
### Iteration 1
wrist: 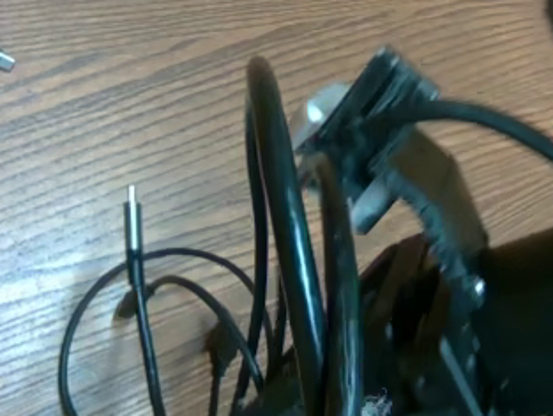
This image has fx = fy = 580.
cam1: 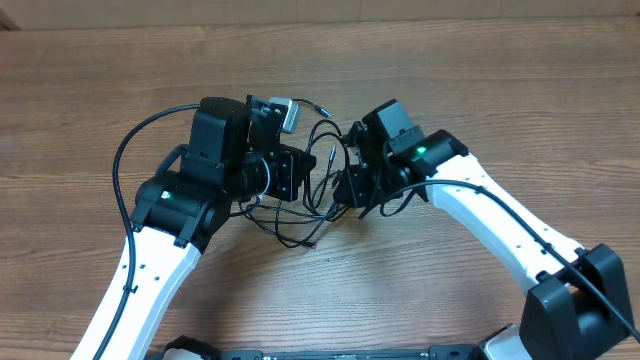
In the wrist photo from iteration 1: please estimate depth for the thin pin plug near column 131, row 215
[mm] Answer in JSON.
{"estimate_mm": 364}

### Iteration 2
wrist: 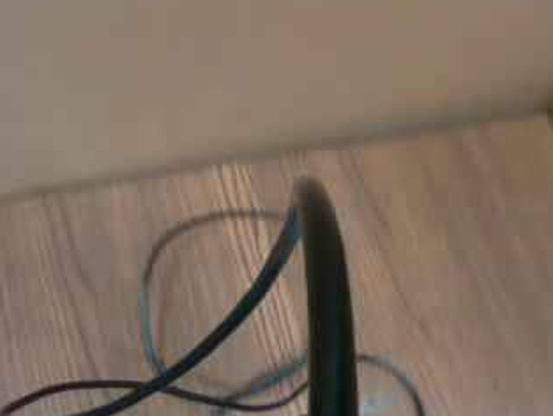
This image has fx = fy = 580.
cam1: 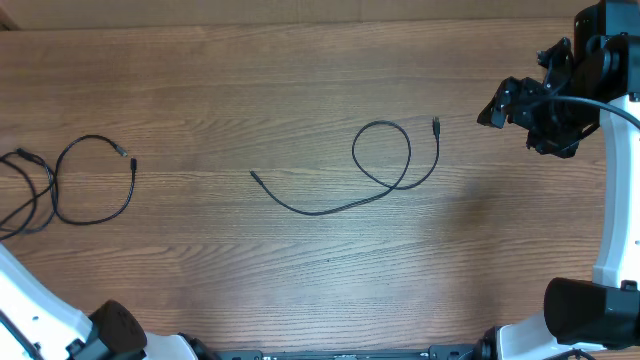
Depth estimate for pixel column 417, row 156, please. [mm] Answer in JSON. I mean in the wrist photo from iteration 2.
{"estimate_mm": 630}
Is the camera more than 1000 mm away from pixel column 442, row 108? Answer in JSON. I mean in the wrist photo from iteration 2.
{"estimate": false}
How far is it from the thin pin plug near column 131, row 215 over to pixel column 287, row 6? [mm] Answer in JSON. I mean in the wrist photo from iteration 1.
{"estimate_mm": 219}
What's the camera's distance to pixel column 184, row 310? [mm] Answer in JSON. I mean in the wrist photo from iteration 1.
{"estimate_mm": 358}
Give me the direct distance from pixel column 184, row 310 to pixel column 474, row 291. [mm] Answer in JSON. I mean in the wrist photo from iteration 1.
{"estimate_mm": 229}
